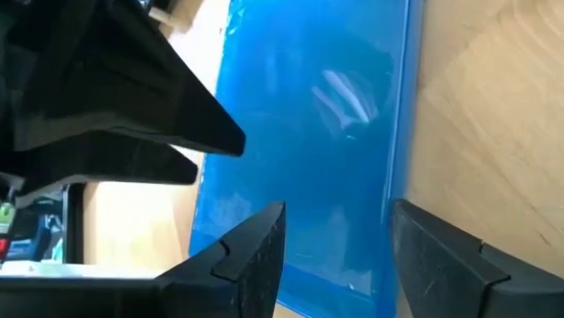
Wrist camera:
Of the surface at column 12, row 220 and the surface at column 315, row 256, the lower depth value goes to the surface at column 315, row 256.
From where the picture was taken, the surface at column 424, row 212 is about 9 centimeters away.
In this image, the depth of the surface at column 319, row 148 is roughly 15 centimeters.
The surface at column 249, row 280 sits 7 centimeters from the camera.
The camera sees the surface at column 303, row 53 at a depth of 16 centimeters.
